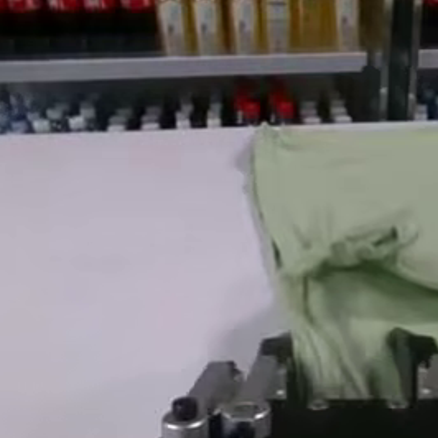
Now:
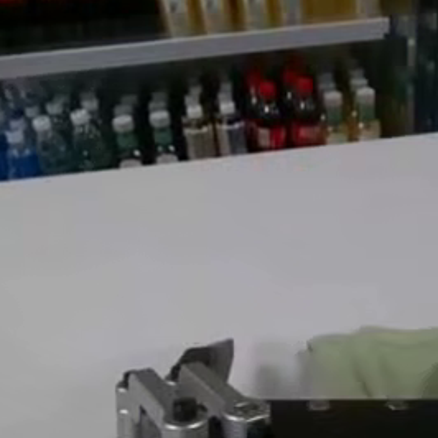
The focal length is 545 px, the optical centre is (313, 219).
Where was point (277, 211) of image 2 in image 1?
[218, 168]
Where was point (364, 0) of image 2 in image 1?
[345, 35]
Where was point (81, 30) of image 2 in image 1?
[86, 44]
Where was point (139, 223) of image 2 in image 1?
[105, 169]
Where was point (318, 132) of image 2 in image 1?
hidden
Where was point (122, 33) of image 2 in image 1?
[123, 49]
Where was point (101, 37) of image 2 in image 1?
[103, 51]
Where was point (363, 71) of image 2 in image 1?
[343, 102]
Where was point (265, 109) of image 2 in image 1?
hidden
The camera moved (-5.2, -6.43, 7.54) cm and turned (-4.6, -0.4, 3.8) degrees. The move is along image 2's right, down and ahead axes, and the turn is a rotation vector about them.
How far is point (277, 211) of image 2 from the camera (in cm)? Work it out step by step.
Same point in image 1: (218, 168)
Lens distortion: small
Without the rotation = (218, 168) rotated by (4.6, 0.4, -3.8) degrees = (216, 130)
Parallax in y = 130 - 211 = -81 px
Pixels from centre = 130 - 219 = -89 px
Depth = (focal length · move down - pixels from centre · move ahead) / parallax = (545 · (-6.43) - (-89) · 7.54) / (-81) = (-3504.35 - (-671.06)) / (-81) = -2833.29 / (-81) = 35.0 cm
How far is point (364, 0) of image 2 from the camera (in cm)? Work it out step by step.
Same point in image 1: (345, 35)
Lens distortion: small
Without the rotation = (345, 35) rotated by (4.6, 0.4, -3.8) degrees = (336, -17)
Parallax in x = 336 - 364 = -28 px
Pixels from centre = 336 - 313 = 23 px
Depth = (focal length · move right - pixels from centre · move ahead) / parallax = (545 · (-5.2) - 23 · 7.54) / (-28) = (-2834 - 173.42) / (-28) = -3007.42 / (-28) = 107.4 cm
